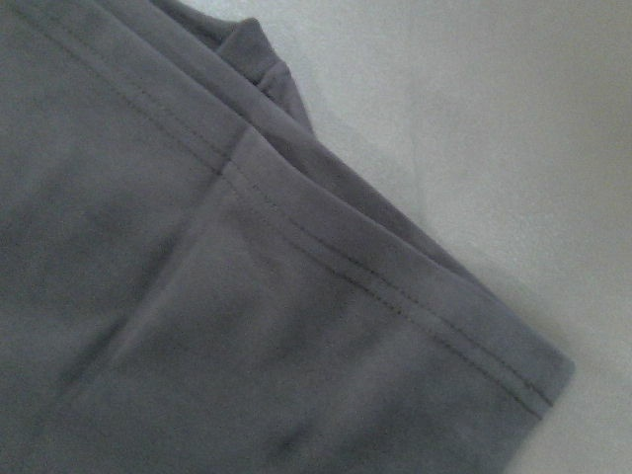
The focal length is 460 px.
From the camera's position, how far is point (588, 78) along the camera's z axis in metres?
0.156

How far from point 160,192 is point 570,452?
6.45 inches

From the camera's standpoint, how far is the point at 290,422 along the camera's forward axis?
0.150 meters

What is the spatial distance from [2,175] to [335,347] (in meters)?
0.134

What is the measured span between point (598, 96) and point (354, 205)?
0.092m

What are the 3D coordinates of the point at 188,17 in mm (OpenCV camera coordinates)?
(-46, -78, 163)

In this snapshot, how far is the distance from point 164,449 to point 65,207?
0.294 ft

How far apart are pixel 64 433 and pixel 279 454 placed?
74 millimetres

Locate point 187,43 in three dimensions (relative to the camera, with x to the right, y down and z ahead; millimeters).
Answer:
(-46, -68, 161)

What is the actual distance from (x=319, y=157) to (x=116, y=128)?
0.240 feet

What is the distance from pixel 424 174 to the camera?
158 mm

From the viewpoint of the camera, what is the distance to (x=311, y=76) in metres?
0.162

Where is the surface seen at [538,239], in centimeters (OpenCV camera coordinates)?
(7.5, 0.1, 15.5)

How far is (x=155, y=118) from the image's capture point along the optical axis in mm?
160

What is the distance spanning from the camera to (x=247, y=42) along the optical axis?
0.524 feet

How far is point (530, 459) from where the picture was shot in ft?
0.497

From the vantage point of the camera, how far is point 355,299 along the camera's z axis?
0.152 metres

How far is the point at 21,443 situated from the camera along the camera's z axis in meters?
0.158
